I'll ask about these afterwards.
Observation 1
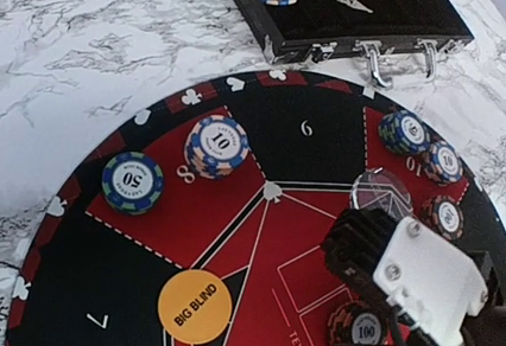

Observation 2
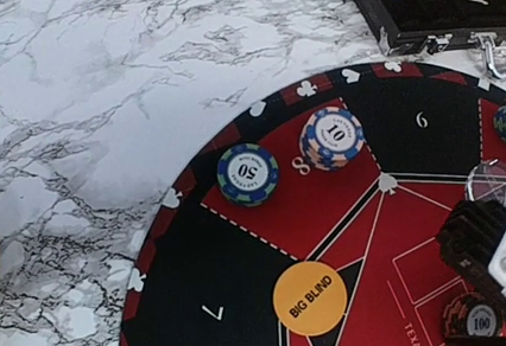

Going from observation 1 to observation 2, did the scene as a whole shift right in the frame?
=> yes
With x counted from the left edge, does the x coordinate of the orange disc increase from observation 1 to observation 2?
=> yes
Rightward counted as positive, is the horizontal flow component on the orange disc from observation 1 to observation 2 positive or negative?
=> positive
